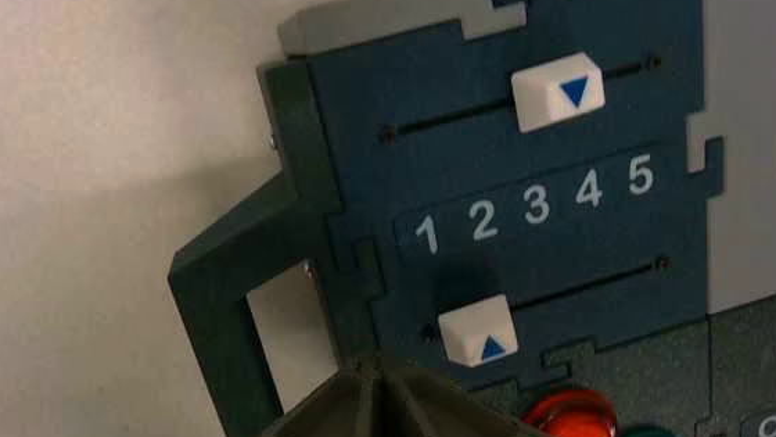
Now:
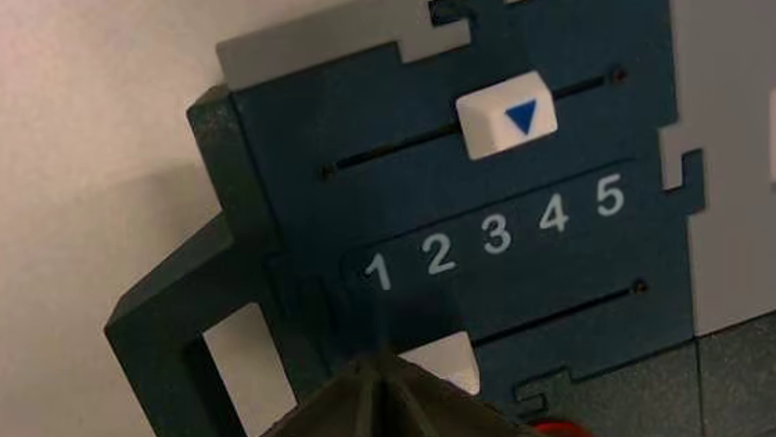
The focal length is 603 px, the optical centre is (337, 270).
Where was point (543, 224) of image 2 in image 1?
[579, 197]
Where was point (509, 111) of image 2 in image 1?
[563, 85]
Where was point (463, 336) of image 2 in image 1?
[502, 299]
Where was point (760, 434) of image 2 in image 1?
[761, 412]
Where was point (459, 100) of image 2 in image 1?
[514, 75]
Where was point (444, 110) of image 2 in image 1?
[499, 84]
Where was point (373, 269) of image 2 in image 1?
[422, 231]
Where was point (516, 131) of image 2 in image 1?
[568, 103]
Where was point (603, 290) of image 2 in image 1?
[629, 264]
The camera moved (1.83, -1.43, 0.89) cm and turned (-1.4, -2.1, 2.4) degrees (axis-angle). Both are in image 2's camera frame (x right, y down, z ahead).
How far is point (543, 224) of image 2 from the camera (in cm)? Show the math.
Match in image 1: (579, 197)
Lens distortion: small
Without the rotation = (579, 197) rotated by (1.4, 2.1, -2.4) degrees = (602, 170)
Disparity in x = 602 - 543 = 59 px
Pixels from centre = 602 - 337 = 265 px
Depth = (focal length · move right - pixels from centre · move ahead) / disparity = (603 · 1.83 - 265 · 0.89) / 59 = (1103.49 - 235.85) / 59 = 867.64 / 59 = 14.7 cm
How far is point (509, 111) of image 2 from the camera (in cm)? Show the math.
Match in image 1: (563, 85)
Lens distortion: small
Without the rotation = (563, 85) rotated by (1.4, 2.1, -2.4) degrees = (582, 56)
Disparity in x = 582 - 509 = 73 px
Pixels from centre = 582 - 337 = 245 px
Depth = (focal length · move right - pixels from centre · move ahead) / disparity = (603 · 1.83 - 245 · 0.89) / 73 = (1103.49 - 218.05) / 73 = 885.44 / 73 = 12.1 cm
